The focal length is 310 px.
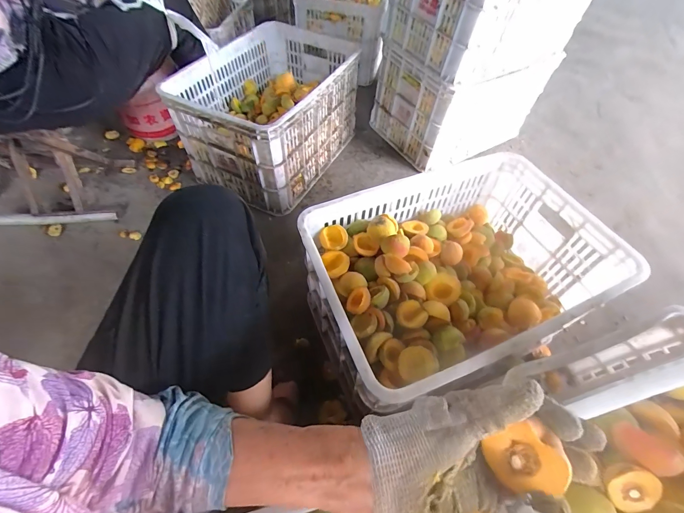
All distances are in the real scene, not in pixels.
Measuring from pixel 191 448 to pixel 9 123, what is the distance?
66.6 centimetres

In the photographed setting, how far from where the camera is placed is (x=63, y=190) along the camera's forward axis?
0.867m

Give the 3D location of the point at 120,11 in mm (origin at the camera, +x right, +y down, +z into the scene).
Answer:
(-437, -484, 619)

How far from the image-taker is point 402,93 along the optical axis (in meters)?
1.026

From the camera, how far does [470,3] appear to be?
0.706 metres

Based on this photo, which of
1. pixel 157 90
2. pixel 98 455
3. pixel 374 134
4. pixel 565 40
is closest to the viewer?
pixel 98 455

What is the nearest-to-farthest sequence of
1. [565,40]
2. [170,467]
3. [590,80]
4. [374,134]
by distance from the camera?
[170,467] → [565,40] → [374,134] → [590,80]

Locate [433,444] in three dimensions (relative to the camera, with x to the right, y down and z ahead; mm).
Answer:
(59, 122, 203)

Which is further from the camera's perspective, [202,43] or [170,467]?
[202,43]

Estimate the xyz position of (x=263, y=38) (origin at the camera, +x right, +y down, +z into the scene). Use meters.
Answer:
(-0.241, -0.670, 0.964)

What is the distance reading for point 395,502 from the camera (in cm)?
19.6

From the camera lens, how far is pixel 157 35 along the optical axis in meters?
0.693

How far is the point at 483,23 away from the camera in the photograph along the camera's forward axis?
711mm

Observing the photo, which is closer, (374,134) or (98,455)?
(98,455)

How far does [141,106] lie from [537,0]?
106.5cm

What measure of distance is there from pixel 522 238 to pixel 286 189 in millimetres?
596

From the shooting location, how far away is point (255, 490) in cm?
23.5

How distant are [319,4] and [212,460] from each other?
1.488m

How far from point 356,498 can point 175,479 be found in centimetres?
14.4

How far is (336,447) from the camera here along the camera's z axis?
8.95 inches

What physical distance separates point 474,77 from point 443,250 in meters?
0.518

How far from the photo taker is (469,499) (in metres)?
0.217

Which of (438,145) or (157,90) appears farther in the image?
(438,145)
